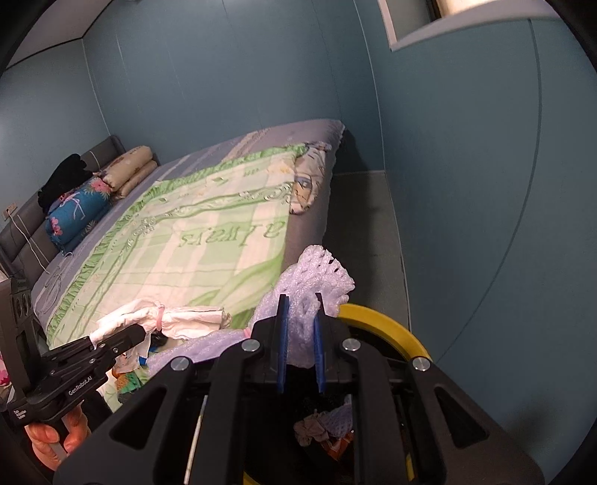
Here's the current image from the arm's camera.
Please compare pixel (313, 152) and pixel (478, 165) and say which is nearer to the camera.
Between pixel (313, 152) and pixel (478, 165), the lens is nearest to pixel (478, 165).
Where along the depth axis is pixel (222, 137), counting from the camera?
Judging by eye, pixel (222, 137) is 1702 mm from the camera.
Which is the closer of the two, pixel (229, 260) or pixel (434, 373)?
Between pixel (229, 260) and pixel (434, 373), the one more in the foreground is pixel (434, 373).
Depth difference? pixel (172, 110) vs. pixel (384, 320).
Taking pixel (384, 320) as the reference, pixel (172, 110) is farther away by 1312 mm.
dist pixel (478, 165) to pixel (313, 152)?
Between pixel (478, 165) and pixel (313, 152), the distance is 789 mm.
